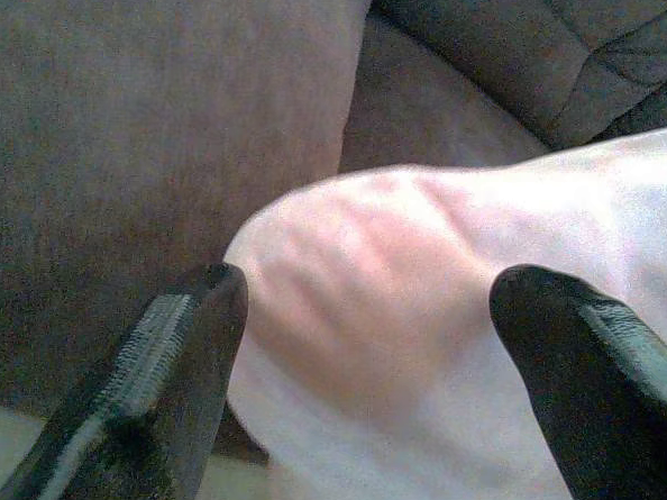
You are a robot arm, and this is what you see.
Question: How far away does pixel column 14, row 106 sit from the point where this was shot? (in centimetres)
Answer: Seen from the camera, pixel column 14, row 106 lies at a depth of 14.0 cm.

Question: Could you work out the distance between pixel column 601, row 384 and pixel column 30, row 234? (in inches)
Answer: In the real scene, pixel column 601, row 384 and pixel column 30, row 234 are separated by 6.0 in, point to point.

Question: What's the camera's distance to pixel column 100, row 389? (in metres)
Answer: In camera coordinates, pixel column 100, row 389 has a depth of 0.059 m.

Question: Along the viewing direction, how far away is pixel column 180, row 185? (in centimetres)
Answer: In camera coordinates, pixel column 180, row 185 has a depth of 16.8 cm.

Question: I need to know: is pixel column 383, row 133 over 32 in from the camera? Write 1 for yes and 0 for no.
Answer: 0

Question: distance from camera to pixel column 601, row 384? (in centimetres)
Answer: Pixel column 601, row 384 sits 6.5 cm from the camera.

